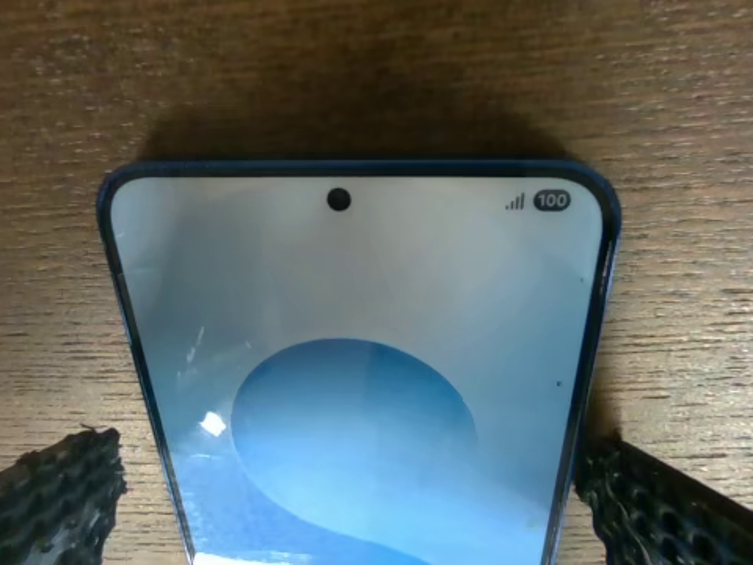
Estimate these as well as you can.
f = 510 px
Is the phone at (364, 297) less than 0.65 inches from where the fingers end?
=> No.
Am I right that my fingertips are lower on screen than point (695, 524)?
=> No.
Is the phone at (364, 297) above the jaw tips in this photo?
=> Yes.
